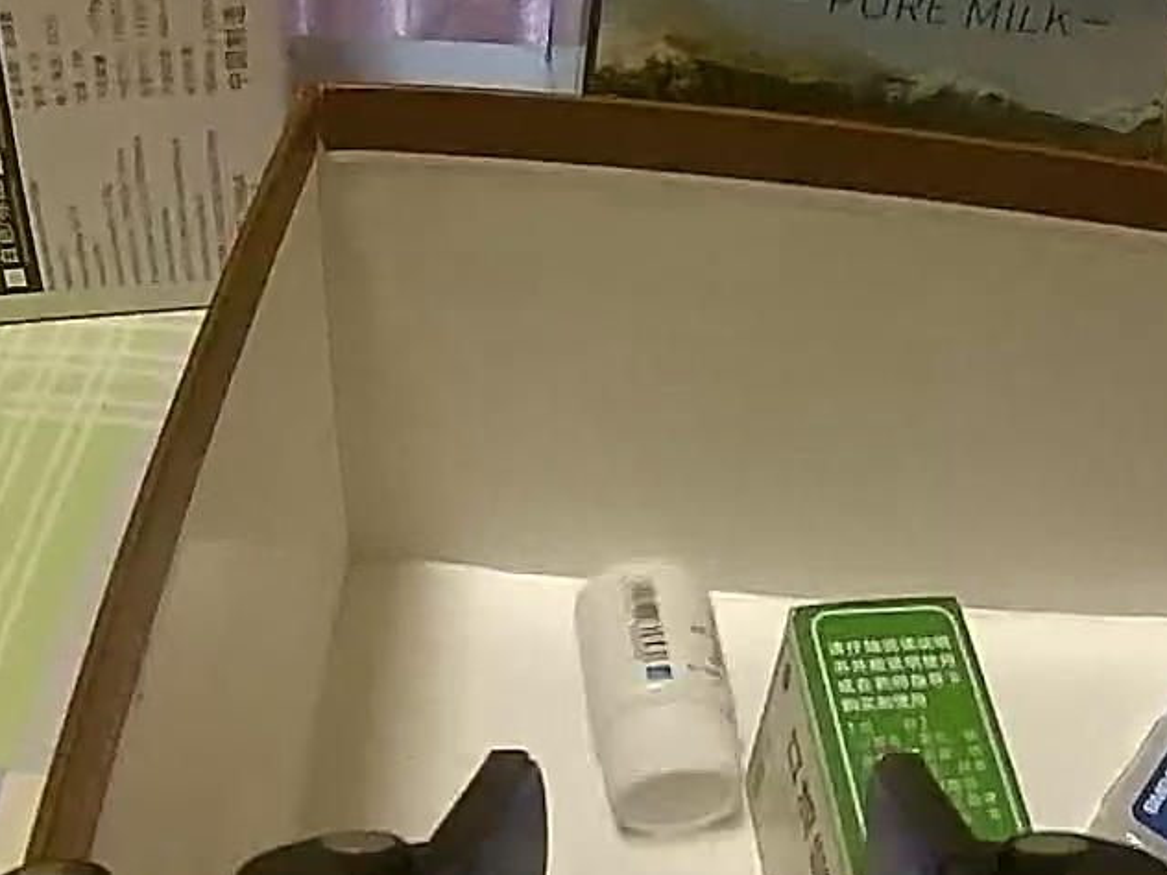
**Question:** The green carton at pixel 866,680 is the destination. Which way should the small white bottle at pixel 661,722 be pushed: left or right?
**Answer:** right

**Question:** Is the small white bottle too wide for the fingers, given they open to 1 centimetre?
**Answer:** yes

